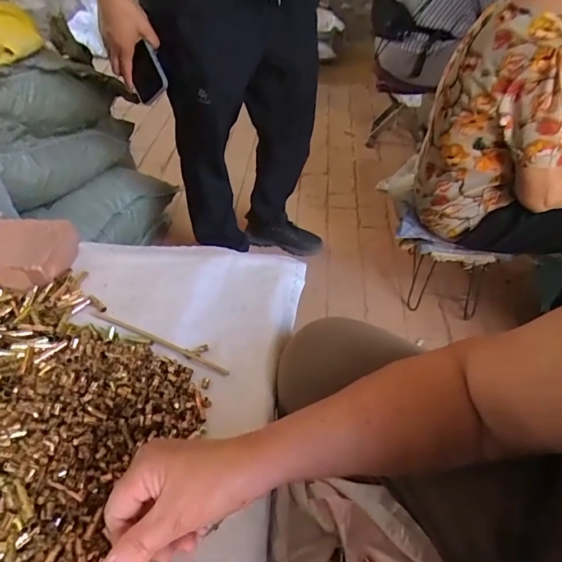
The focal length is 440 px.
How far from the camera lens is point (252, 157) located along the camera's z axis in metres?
1.44

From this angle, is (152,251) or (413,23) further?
(413,23)

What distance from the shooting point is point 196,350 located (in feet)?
1.80

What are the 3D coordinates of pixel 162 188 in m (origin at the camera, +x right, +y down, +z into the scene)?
(-0.356, -0.278, 1.313)

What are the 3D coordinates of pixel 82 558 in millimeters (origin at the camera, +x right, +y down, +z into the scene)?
(-174, 244, 384)

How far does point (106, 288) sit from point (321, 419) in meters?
0.40

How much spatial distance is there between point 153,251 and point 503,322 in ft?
3.51

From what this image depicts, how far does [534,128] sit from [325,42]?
1748mm

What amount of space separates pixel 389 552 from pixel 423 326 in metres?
0.94

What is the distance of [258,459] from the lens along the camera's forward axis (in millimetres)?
323

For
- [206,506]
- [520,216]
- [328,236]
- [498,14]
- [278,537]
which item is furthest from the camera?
[328,236]

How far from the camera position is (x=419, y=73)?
1.68 meters

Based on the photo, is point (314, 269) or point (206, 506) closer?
point (206, 506)

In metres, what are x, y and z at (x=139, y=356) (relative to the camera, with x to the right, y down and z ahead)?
(-0.170, 0.091, 0.527)

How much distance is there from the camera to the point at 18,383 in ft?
1.47

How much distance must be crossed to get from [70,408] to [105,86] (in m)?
0.88

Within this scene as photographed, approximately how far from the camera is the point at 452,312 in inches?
51.18

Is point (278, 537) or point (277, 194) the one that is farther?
point (277, 194)

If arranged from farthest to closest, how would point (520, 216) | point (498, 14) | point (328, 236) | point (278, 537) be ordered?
point (328, 236) → point (520, 216) → point (498, 14) → point (278, 537)

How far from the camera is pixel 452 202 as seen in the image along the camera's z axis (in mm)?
1018

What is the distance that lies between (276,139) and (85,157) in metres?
0.47

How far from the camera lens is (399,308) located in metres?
1.33

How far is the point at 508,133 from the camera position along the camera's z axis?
0.85 m
